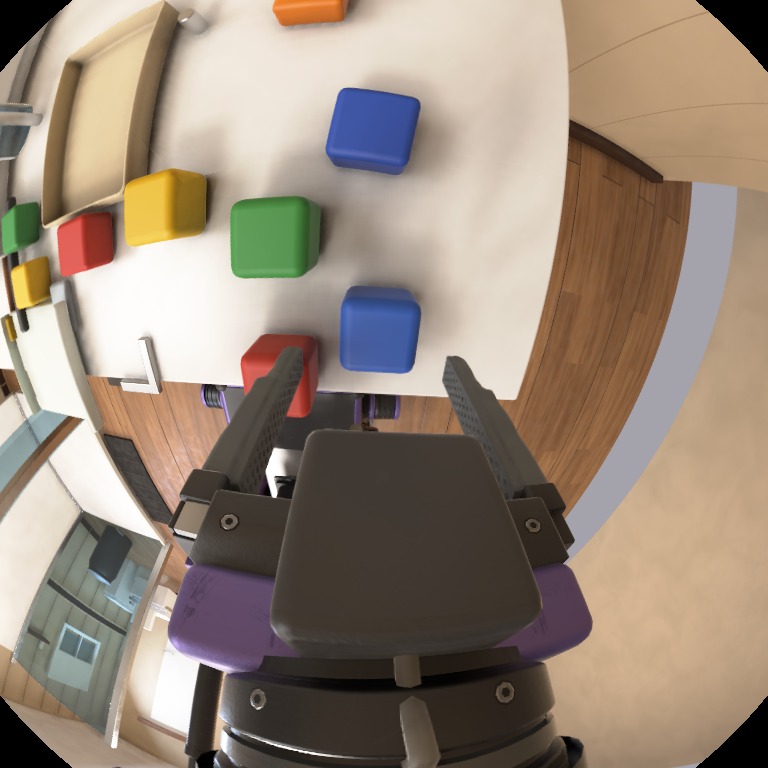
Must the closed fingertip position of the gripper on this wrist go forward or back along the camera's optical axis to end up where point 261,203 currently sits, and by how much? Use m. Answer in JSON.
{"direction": "back", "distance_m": 0.033}

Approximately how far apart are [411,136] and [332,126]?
0.046 m

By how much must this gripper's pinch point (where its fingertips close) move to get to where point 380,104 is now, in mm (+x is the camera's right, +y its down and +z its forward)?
(4, -147, -52)

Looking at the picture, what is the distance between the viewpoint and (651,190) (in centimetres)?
79.3

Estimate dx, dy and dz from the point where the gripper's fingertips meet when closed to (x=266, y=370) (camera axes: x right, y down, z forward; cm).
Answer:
(-7.2, 0.2, 1.8)

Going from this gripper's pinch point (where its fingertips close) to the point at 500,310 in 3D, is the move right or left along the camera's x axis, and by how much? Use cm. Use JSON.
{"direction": "right", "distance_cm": 9.9}

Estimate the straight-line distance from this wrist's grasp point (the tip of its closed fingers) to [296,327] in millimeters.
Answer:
91

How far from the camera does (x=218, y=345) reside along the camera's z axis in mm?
227

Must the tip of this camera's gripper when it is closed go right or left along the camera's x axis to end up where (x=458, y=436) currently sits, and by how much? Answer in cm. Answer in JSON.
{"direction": "right", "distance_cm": 1.9}

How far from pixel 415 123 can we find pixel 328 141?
5.1 centimetres

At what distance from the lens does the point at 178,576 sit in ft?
8.197

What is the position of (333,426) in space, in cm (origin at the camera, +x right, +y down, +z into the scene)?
(-11.2, 9.4, 64.9)

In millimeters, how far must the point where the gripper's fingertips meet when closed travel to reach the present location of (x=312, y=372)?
61

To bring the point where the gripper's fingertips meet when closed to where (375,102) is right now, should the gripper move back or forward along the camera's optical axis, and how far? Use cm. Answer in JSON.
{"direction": "back", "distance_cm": 5.3}

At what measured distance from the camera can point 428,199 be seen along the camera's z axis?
18.0cm

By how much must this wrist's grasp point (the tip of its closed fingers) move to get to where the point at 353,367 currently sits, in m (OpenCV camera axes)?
(-0.014, 0.001, 0.021)

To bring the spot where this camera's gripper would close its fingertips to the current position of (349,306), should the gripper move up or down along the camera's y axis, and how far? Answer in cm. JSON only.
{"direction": "up", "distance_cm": 3.4}

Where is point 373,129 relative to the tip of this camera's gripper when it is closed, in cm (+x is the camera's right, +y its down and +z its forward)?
(0.0, -13.2, -4.4)

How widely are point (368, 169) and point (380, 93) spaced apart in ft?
0.178

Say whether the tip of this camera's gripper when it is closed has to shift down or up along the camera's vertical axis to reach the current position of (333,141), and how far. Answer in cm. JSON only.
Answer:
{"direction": "up", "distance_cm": 12.6}
